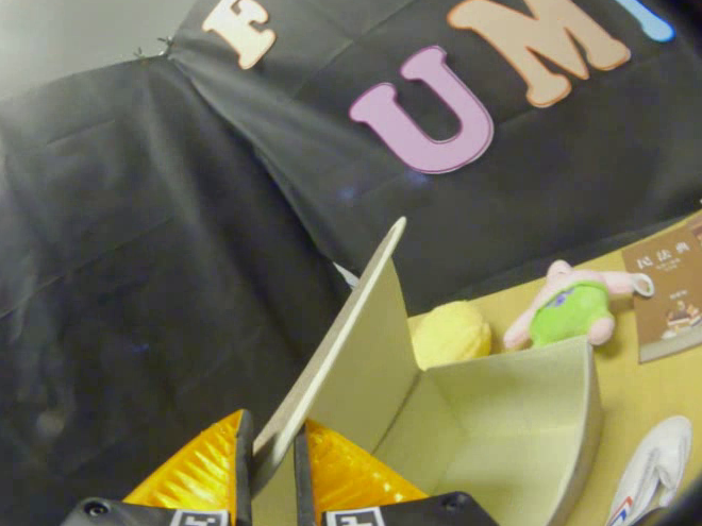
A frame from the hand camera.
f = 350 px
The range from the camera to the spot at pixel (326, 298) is 105.1 cm.
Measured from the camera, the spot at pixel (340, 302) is 109.0 cm away.
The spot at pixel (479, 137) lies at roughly 76.8 cm from the camera.
